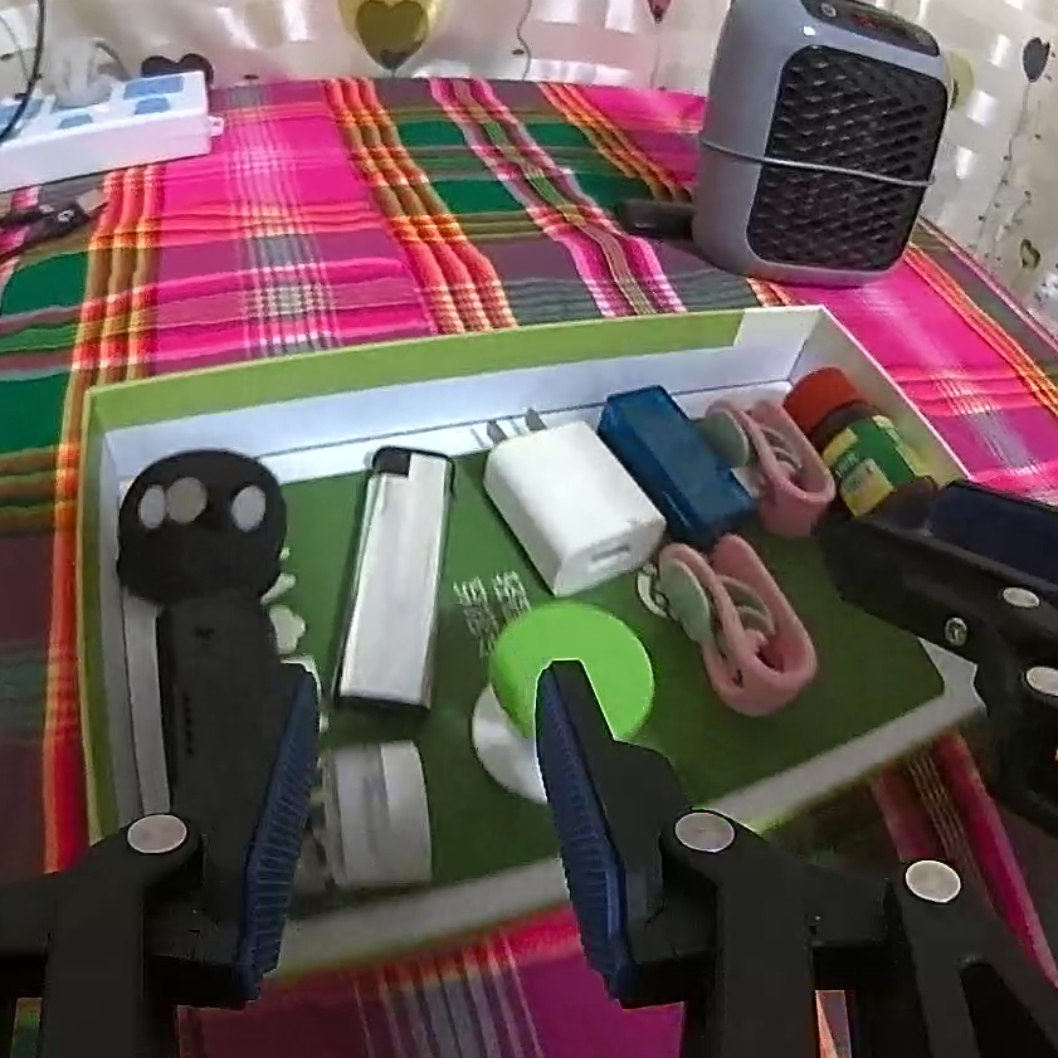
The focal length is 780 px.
**Question:** Tap the white power strip on its side farthest from the white charger. Does it scoot left or right as the camera sees it?
**Answer:** Right.

**Question:** If objects were handed over in order from the top of the image to the bottom, which of the grey heater or the white charger would be handed over last?
**Answer:** The white charger.

**Question:** If the grey heater were shoved straight away from the white power strip, which way would it slide in the camera's view, left or right?
**Answer:** Right.

**Question:** After a quarter turn clockwise of the image, which of the grey heater or the green disc lies closer to the left edge?
**Answer:** The green disc.

**Question:** If x runs from the photo's left edge rightward, is the white charger's x minus the grey heater's x negative?
**Answer:** Yes.

**Question:** If you set aside whichever of the white power strip and the green disc is farther from the camera, is the white power strip what remains?
**Answer:** No.

